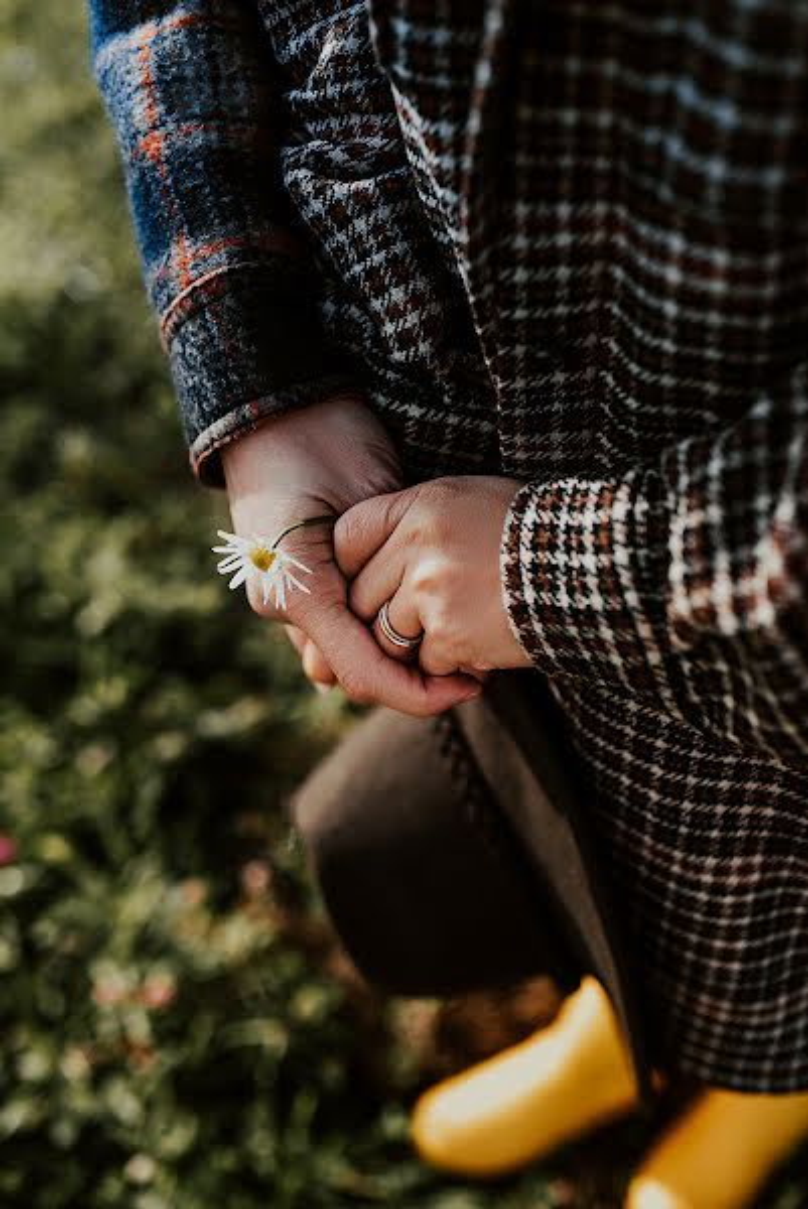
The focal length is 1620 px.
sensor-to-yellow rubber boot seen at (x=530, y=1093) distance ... 1321 mm
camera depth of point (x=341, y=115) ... 879 mm
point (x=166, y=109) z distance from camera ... 941 mm
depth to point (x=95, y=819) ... 1528 mm
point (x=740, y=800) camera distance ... 900 mm
